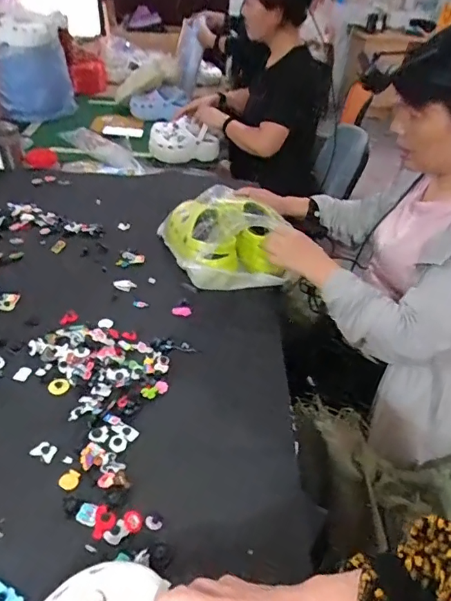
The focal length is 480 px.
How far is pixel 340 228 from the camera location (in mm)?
1232

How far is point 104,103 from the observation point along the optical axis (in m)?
2.46

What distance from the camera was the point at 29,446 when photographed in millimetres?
664

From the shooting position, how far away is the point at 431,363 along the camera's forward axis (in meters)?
0.85

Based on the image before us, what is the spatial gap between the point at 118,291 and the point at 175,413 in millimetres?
339

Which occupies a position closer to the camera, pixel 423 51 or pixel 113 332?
pixel 423 51

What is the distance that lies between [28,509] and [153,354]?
0.31 metres

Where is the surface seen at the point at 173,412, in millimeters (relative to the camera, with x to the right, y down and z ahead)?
(-80, 172, 739)

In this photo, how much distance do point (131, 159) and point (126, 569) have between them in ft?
5.54

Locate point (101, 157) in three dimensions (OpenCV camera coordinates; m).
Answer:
(-0.498, -0.576, 1.938)

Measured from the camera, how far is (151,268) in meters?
1.08

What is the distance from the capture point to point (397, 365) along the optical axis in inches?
33.56

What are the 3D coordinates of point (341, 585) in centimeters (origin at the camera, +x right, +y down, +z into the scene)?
(8.5, 20.9, 35.4)

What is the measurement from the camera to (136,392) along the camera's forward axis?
2.433 feet

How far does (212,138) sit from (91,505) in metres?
1.72

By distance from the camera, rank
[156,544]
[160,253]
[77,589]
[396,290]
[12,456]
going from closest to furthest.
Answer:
1. [77,589]
2. [156,544]
3. [12,456]
4. [396,290]
5. [160,253]

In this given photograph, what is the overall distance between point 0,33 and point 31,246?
150.6 cm

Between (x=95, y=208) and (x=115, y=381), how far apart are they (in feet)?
2.52

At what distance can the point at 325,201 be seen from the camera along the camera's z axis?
4.059 ft

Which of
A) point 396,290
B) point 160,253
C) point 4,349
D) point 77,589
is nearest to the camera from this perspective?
point 77,589

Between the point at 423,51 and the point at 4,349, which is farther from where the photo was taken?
the point at 4,349

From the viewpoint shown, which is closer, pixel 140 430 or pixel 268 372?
pixel 140 430

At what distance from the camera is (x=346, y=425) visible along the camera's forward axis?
0.82 m
